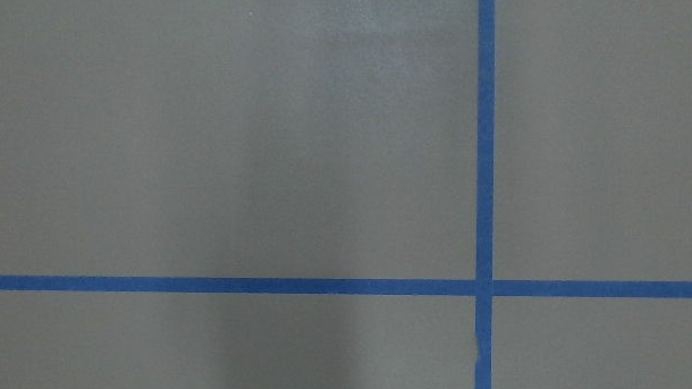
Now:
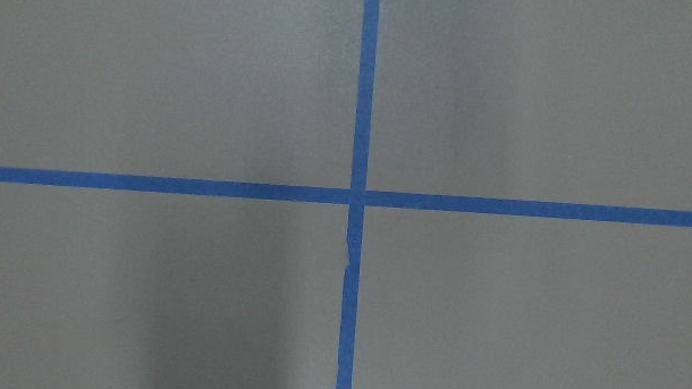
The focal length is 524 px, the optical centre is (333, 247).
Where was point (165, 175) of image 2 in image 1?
[284, 274]
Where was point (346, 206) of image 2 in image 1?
[473, 298]
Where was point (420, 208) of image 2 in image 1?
[552, 295]
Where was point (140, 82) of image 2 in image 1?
[253, 181]
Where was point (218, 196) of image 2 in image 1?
[339, 293]
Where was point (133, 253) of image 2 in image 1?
[257, 354]
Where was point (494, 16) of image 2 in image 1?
[621, 86]
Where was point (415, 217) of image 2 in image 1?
[548, 305]
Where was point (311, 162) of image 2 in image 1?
[433, 253]
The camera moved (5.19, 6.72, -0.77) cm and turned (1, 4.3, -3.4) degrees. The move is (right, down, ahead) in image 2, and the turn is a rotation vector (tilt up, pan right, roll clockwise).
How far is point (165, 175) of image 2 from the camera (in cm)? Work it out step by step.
In image 1: (284, 274)
Lens distortion: small
With the camera's turn undone = (284, 274) rotated by (-1, -4.3, 3.4) degrees = (242, 279)
Disparity in y = 279 − 175 = 104 px
Pixels from centre = 279 − 247 = 32 px
Depth = (focal length × move down − pixels from centre × move ahead) ÷ disparity = (524 × 6.72 − 32 × (-0.77)) ÷ 104 = (3521.28 − (-24.64)) ÷ 104 = 3545.92 ÷ 104 = 34.1 cm
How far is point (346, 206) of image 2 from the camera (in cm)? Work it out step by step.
In image 1: (473, 298)
Lens distortion: small
With the camera's turn undone = (473, 298) rotated by (-1, -4.3, 3.4) degrees = (428, 313)
Disparity in y = 313 − 206 = 107 px
Pixels from centre = 313 − 247 = 66 px
Depth = (focal length × move down − pixels from centre × move ahead) ÷ disparity = (524 × 6.72 − 66 × (-0.77)) ÷ 107 = (3521.28 − (-50.82)) ÷ 107 = 3572.1 ÷ 107 = 33.4 cm
